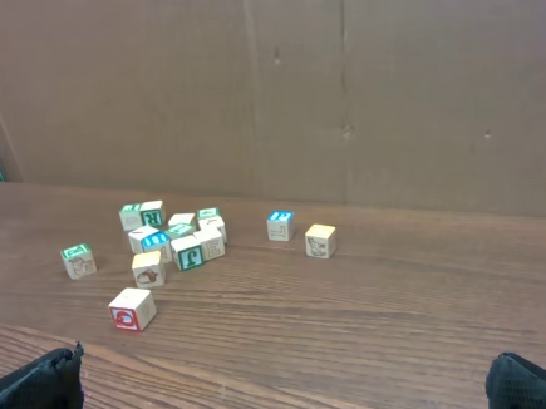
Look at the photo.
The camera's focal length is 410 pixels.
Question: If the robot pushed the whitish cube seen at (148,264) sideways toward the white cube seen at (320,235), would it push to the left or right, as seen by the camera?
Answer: right

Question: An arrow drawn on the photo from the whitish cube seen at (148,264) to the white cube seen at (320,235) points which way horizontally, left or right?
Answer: right

